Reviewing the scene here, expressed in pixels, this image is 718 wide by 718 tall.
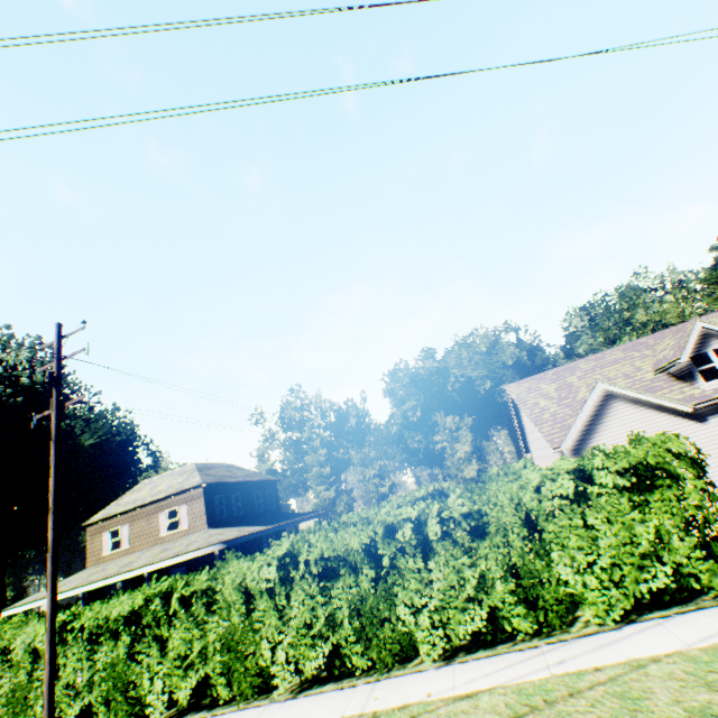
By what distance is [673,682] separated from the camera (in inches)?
203

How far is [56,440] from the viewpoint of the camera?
36.0 feet

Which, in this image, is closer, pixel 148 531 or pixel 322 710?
pixel 322 710

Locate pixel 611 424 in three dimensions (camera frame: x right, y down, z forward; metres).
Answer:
(11.78, 3.06, 16.72)

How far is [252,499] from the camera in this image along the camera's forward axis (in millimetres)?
29672

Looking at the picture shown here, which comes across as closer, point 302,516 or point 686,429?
point 686,429

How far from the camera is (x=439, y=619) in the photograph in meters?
8.38

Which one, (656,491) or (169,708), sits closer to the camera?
(656,491)

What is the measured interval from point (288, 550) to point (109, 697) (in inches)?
260

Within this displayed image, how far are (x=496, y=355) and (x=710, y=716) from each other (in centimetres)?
6762

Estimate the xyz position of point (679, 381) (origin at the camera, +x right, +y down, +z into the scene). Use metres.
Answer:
(15.49, 1.11, 17.36)

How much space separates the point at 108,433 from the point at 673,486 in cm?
4869

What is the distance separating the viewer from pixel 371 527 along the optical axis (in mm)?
9359

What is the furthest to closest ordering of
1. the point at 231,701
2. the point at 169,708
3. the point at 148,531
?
the point at 148,531 > the point at 169,708 > the point at 231,701

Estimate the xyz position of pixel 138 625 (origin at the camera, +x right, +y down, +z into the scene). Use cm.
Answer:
(-635, 767, 1034)

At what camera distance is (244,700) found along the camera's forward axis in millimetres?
9188

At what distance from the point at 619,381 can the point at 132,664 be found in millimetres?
23304

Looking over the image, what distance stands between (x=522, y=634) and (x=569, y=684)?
1.74m

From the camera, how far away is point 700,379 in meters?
16.4

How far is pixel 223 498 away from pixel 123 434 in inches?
882

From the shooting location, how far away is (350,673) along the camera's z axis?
8.83 metres

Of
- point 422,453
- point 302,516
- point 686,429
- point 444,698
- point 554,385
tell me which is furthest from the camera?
point 422,453

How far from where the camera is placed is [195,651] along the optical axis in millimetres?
9234
